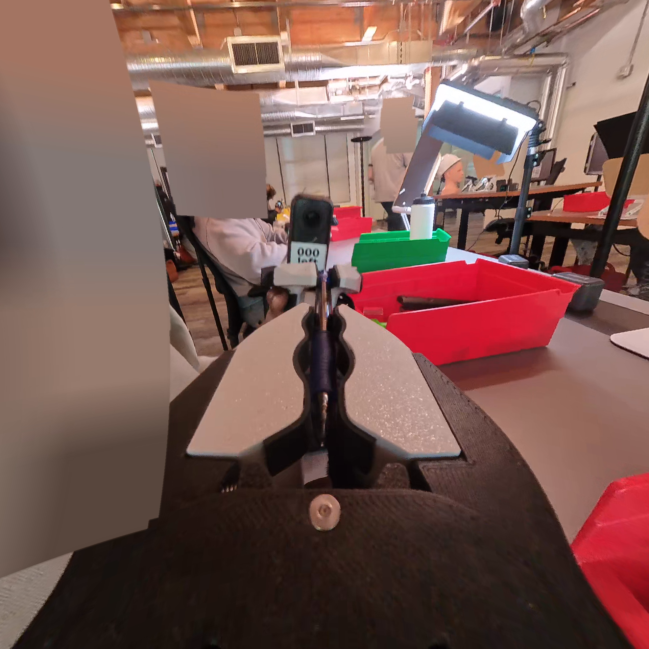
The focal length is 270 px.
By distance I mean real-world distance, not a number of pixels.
The direct distance between point (415,169) and point (319,453) works out to 1.334 metres.
Point (482,78) and point (536,35) sit about 0.766 metres from each other.
Depth comparison of point (536,35) and point (248,293): the farther is point (536,35).
The estimated depth of point (576,295) from the camera is 0.520 metres.
